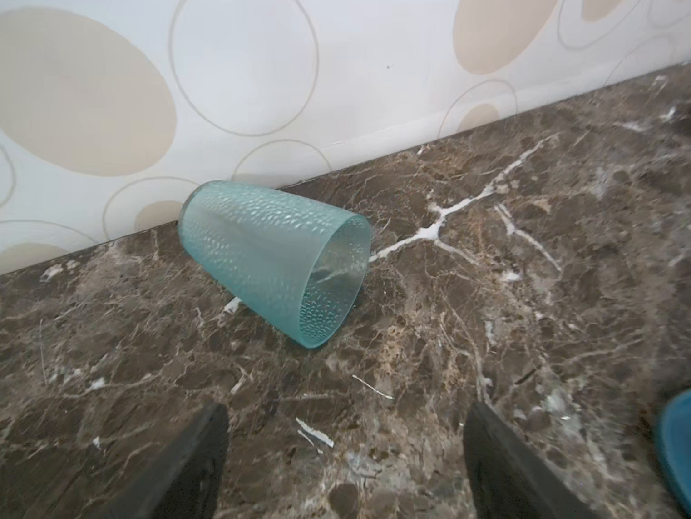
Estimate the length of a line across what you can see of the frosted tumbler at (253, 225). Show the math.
True size ≈ 13.0 cm
Endpoints: (198, 187), (355, 297)
Size in the image = √((355 - 198)² + (297 - 187)²) = 192 px
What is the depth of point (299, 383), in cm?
19.5
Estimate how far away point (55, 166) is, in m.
0.224
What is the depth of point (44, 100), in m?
0.195
